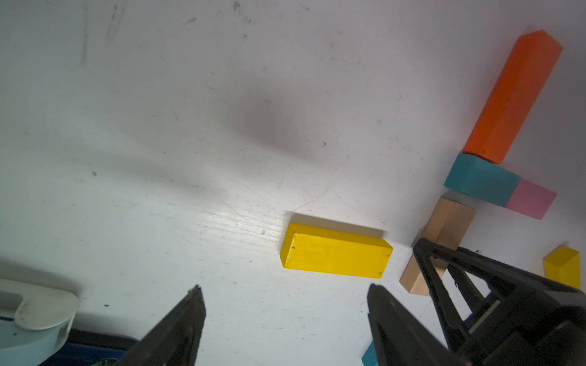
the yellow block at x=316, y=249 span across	33 millimeters
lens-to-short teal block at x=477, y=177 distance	169 millimeters
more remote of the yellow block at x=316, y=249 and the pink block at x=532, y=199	the pink block
